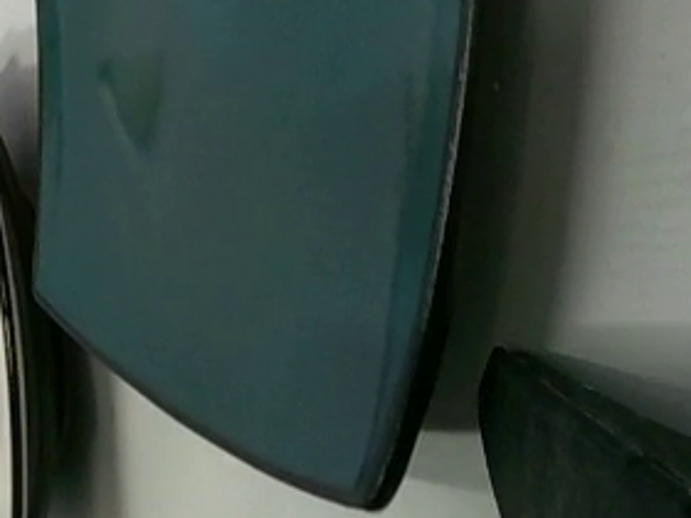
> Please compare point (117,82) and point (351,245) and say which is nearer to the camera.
Point (351,245) is the nearer one.
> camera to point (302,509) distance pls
Looks like 21.5 centimeters.
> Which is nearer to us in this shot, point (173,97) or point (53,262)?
Point (173,97).
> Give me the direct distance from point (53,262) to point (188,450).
6.7 centimeters
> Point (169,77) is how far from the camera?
Somewhere near 21.0 centimeters.
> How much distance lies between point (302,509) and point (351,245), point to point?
Looks like 8.1 centimeters.
